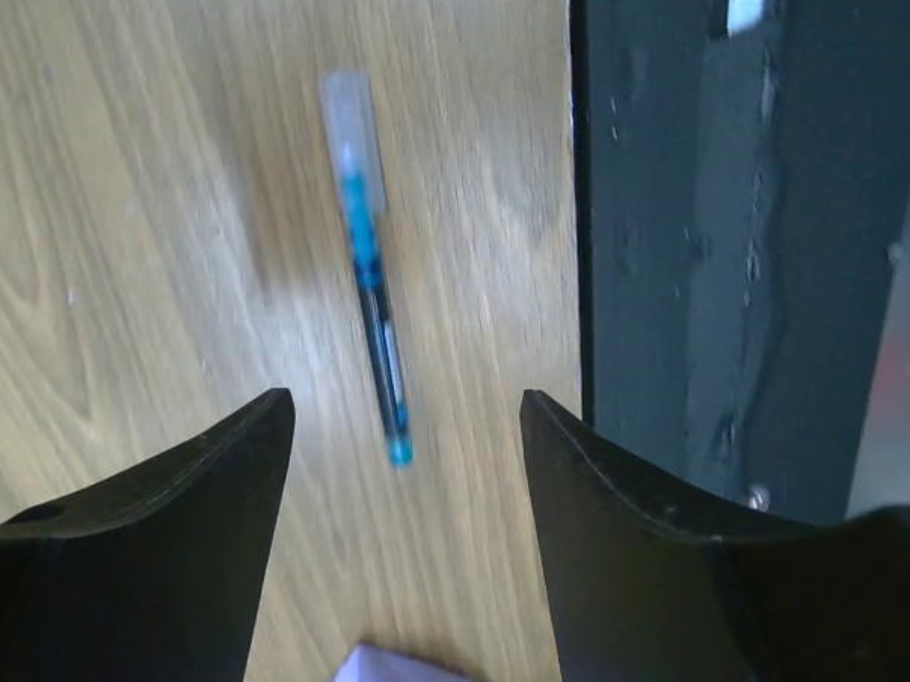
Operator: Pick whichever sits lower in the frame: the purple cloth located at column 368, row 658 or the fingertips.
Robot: The purple cloth located at column 368, row 658.
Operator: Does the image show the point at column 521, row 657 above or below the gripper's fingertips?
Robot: Below.
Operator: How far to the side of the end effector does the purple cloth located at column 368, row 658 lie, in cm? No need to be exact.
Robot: Left: 2 cm.
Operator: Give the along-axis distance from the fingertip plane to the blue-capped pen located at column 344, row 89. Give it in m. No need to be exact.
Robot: Roughly 0.09 m.
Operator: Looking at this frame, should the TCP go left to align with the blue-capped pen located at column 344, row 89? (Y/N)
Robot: Y.
